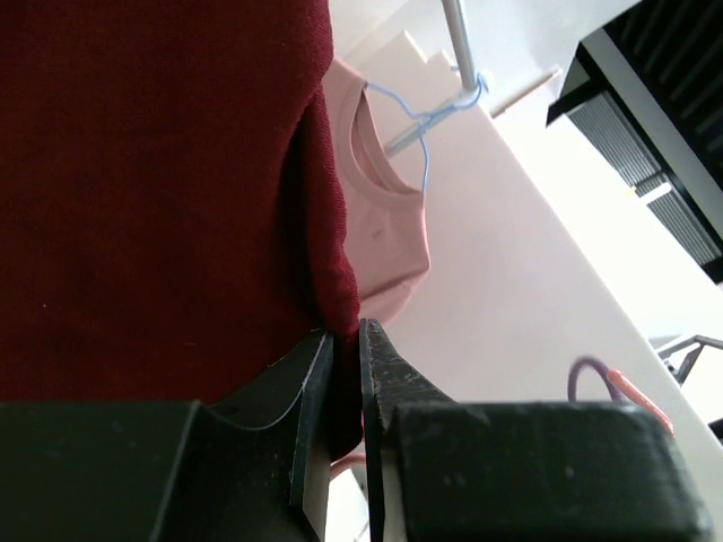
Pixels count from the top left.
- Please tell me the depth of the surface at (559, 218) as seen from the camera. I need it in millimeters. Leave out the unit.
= 745
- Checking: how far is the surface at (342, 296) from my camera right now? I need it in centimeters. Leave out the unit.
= 12.5
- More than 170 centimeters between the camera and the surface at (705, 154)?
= Yes
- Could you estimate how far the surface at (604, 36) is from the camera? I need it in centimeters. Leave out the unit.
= 351.3
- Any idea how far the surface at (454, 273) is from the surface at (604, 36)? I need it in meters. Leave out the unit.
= 3.771
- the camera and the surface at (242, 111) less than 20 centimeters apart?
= Yes
